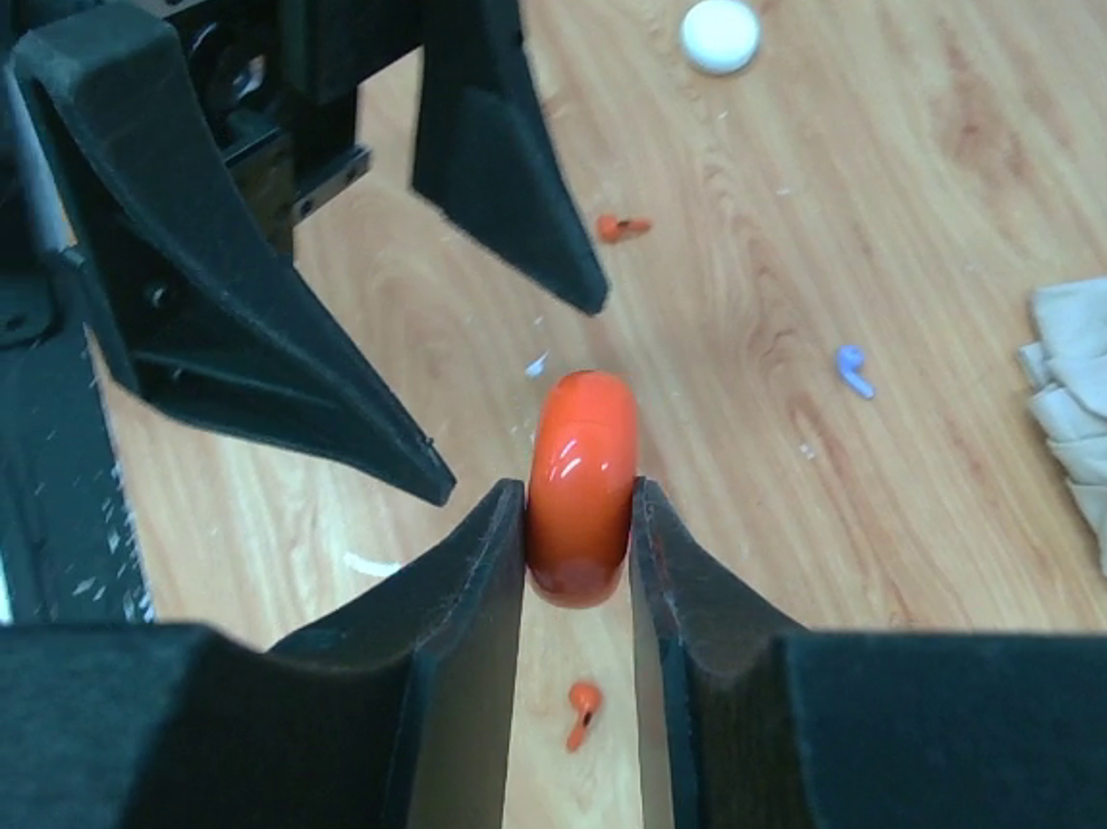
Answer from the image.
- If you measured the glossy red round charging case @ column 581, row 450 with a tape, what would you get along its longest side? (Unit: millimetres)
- Estimated 47 millimetres.
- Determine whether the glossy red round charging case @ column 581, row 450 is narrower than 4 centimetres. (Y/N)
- Y.
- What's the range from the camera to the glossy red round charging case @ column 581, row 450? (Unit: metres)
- 0.138 metres, roughly.
